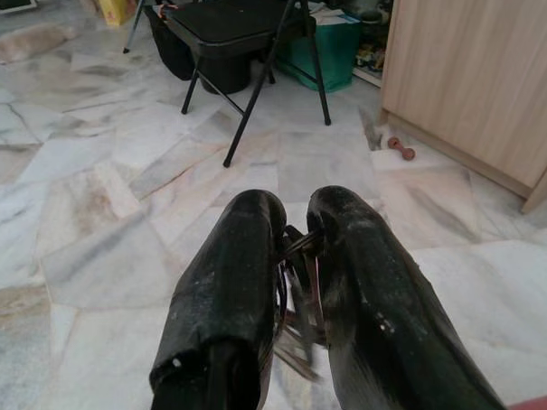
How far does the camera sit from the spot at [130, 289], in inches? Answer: 35.2
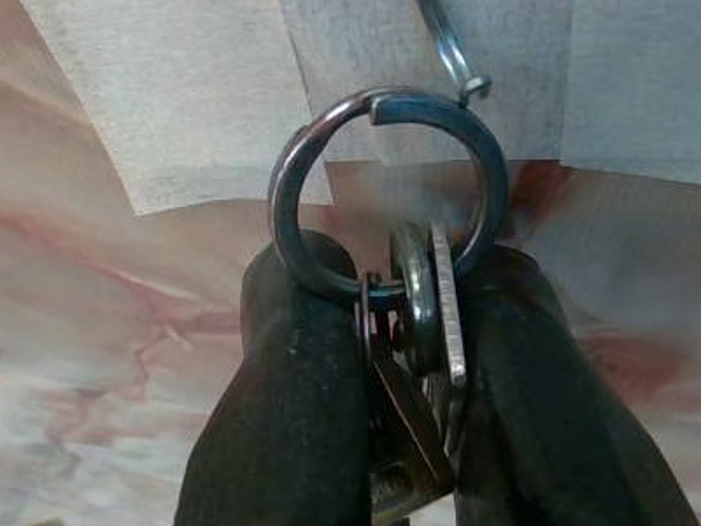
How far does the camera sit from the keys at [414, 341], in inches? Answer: 3.4
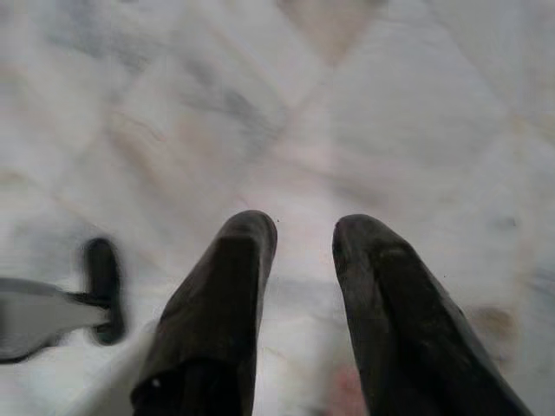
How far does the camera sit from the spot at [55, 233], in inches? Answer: 23.9
